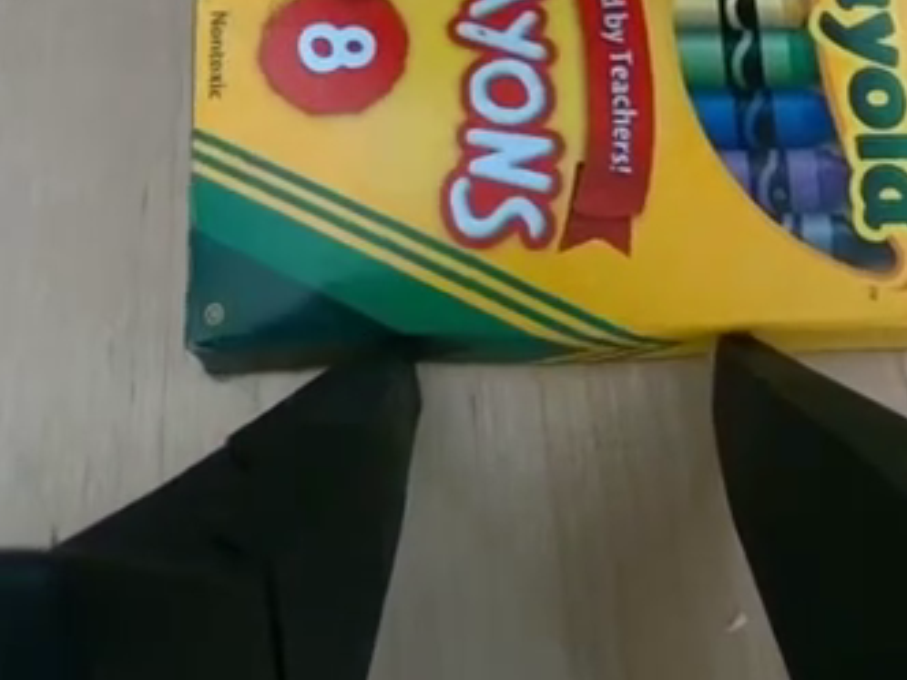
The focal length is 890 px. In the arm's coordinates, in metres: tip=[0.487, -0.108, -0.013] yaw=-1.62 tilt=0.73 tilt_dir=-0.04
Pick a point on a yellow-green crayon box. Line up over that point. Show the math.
Yellow-green crayon box: at (550, 80)
Where the gripper would land: (559, 378)
Offset right in the image ≈ -0.002 m
Offset up in the image ≈ 0.032 m
Image right, in the arm's axes = (cos(yaw), sin(yaw)) = (cos(-1.62), sin(-1.62)) = (-0.049, -0.999)
Image up, in the arm's axes = (-sin(yaw), cos(yaw)) = (0.999, -0.049)
Move = offset right × image right + offset up × image up = -0.002 × (-0.049, -0.999) + 0.032 × (0.999, -0.049) = (0.032, 0.000) m
Target = tip + move = (0.487, -0.108) + (0.032, 0.000) = (0.519, -0.108) m
Length of the move = √(0.032² + 0.000²) = 0.032 m
Lined up before moving (within 0.02 m)? 0.032 ≥ 0.02, so no
